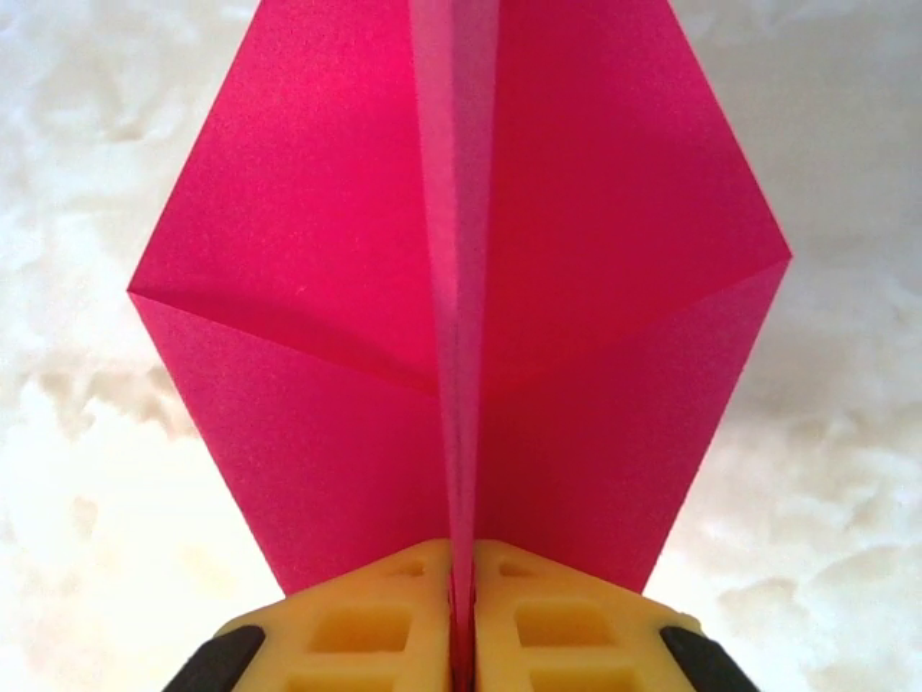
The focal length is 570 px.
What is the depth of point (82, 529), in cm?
16.9
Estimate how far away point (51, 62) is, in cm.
16.0
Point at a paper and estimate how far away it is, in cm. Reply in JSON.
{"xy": [340, 316], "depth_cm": 7.6}
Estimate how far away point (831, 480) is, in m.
0.136
